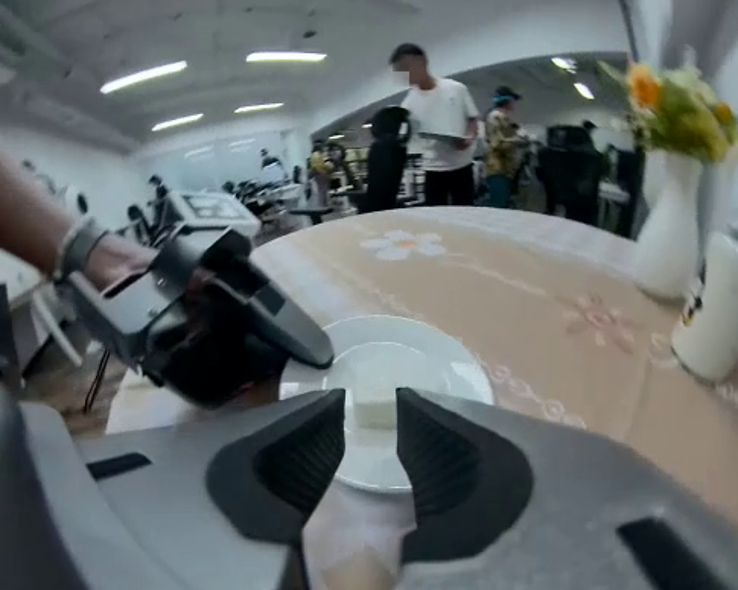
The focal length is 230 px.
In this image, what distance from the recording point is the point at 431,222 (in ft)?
1.843

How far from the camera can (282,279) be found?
356 millimetres

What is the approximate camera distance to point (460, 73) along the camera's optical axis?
2040mm

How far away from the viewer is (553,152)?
94.6 centimetres

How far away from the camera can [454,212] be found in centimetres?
64.7

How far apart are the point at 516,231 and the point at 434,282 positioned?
305 mm

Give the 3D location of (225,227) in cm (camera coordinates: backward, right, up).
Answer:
(-15.2, -10.9, 5.0)

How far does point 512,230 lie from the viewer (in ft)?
1.516

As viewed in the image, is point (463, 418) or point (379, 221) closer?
point (463, 418)

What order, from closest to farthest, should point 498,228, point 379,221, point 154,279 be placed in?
point 154,279 → point 498,228 → point 379,221

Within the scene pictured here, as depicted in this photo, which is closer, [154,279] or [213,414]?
[154,279]

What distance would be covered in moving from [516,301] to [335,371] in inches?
8.56

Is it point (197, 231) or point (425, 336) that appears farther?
point (425, 336)

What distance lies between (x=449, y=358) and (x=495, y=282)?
0.165 metres

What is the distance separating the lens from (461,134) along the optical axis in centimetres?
114.0

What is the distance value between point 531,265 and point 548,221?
1.111 ft

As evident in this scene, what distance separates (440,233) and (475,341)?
338mm

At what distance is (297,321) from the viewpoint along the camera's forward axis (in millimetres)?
165

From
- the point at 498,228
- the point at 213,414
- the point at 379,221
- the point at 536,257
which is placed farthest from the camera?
the point at 379,221

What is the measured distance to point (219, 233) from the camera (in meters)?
0.144

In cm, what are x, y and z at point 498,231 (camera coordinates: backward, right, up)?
(-45.8, 28.9, 13.7)

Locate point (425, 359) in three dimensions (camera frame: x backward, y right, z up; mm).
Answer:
(-183, 46, -53)

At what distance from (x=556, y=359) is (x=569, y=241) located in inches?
14.76
